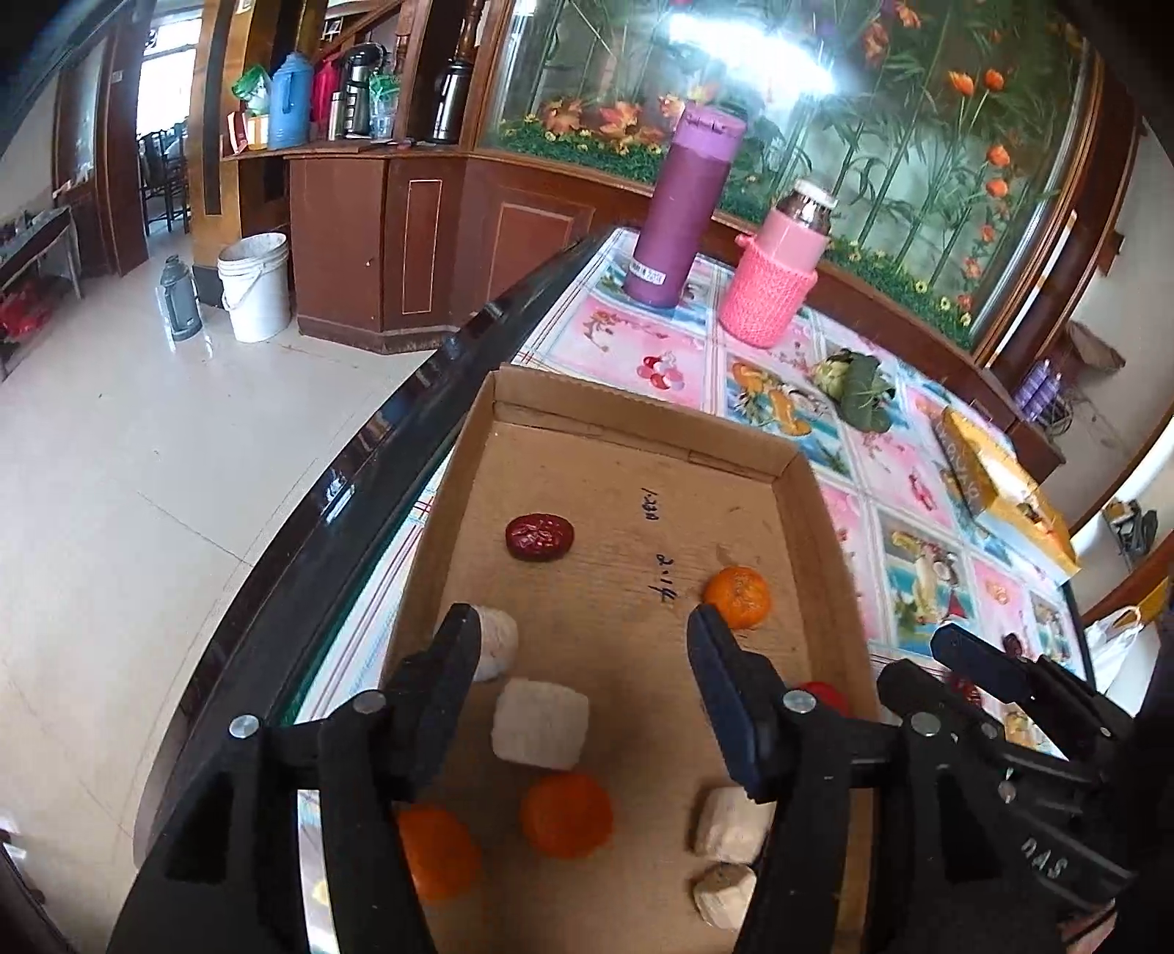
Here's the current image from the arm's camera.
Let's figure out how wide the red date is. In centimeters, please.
Roughly 2.2 cm
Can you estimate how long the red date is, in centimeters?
Roughly 3.1 cm
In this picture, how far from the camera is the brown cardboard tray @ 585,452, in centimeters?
Roughly 26.7 cm
